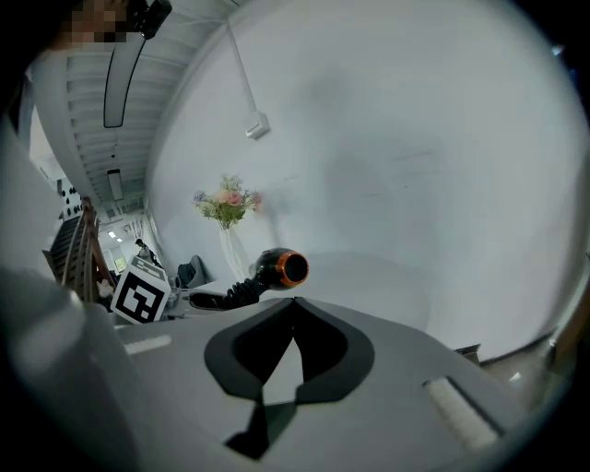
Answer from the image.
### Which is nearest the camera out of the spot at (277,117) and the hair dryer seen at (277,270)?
hair dryer seen at (277,270)

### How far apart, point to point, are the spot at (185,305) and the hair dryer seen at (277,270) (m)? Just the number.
0.156

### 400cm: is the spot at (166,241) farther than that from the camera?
no

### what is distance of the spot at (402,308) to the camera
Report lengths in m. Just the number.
0.208

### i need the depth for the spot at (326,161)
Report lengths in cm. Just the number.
42.7

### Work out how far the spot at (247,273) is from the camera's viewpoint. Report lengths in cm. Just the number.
47.0

